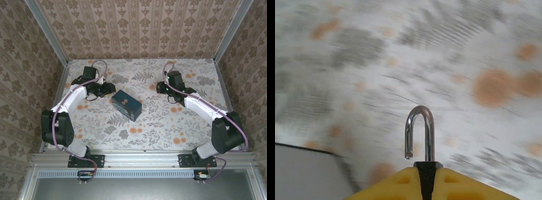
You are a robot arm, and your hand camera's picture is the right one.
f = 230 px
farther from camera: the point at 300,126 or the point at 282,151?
The point at 300,126.
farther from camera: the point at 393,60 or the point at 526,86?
The point at 393,60.
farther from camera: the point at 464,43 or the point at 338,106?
The point at 338,106.
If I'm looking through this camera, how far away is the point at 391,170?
292 mm.
